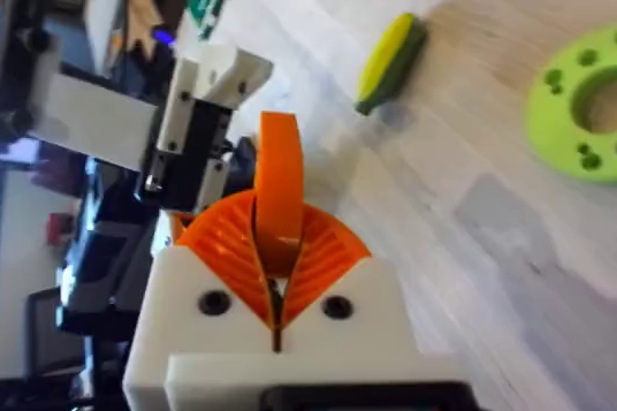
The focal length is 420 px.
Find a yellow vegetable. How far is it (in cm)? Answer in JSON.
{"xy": [389, 60], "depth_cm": 36.0}
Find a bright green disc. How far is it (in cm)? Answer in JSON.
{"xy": [579, 116], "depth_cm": 24.9}
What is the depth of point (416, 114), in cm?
36.3
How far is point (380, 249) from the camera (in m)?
0.377
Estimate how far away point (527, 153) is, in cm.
28.1
